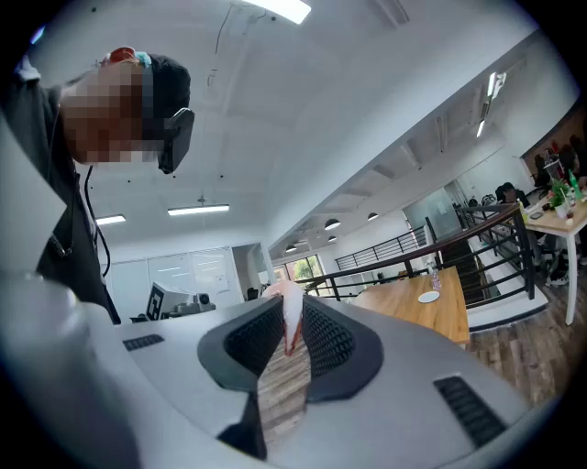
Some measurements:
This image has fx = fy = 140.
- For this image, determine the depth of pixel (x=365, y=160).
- Roughly 4.0 feet
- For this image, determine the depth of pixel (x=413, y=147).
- Roughly 9.4 feet
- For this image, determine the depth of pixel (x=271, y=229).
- Roughly 10.5 feet
